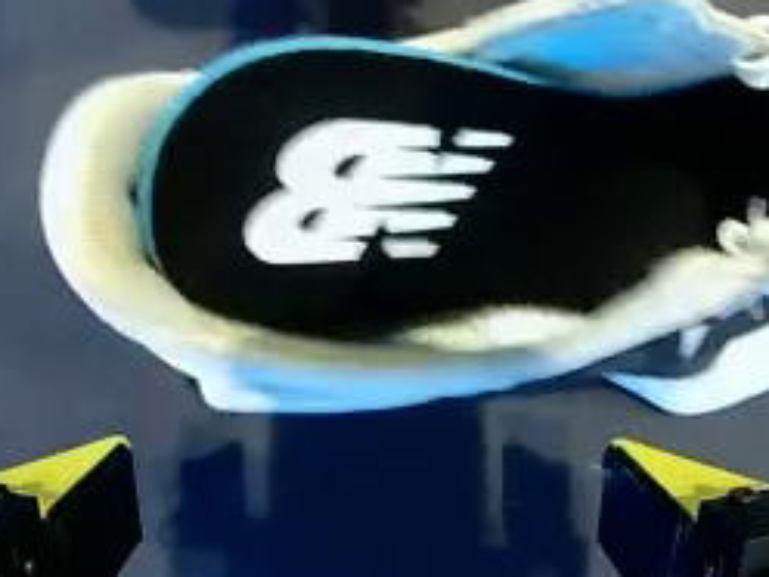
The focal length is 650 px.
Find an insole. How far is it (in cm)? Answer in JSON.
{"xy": [339, 187], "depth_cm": 12.7}
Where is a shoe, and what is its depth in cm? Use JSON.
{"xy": [519, 196], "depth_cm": 14.3}
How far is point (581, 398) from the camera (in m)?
0.202
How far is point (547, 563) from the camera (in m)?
0.189
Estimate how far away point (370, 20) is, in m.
0.235
